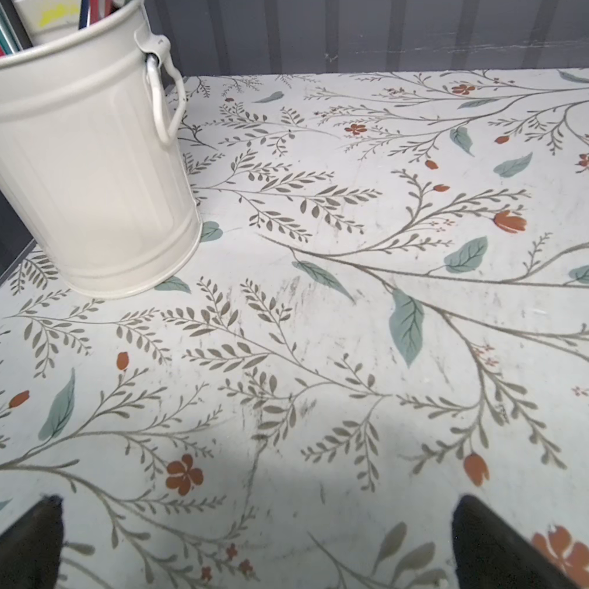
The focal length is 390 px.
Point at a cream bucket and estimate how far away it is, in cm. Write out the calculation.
Pixel: (70, 176)
Opposite edges: (33, 47), (158, 282)
Span in pixels = sqrt((158 - 33)^2 + (282 - 47)^2) = 266 px
Physical span: about 11.3 cm
Distance from the camera = focal length * physical span / span in pixels = 390 * 11.3 / 266 = 16.6 cm
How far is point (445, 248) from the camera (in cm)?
20.7
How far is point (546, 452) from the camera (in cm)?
14.0
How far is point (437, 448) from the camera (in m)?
0.15
